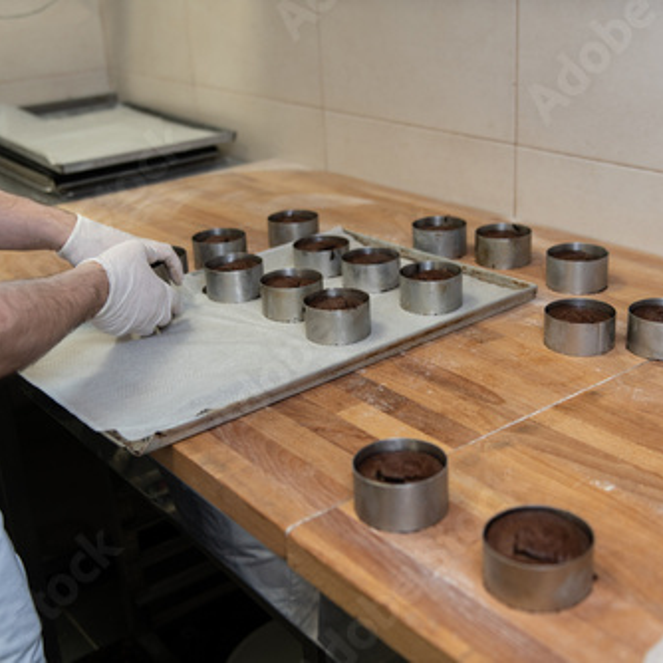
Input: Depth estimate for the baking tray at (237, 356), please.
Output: Roughly 1.54 metres.
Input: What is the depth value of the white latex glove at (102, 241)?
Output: Roughly 1.69 metres.
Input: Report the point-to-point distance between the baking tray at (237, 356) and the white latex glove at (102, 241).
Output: Roughly 0.26 metres.
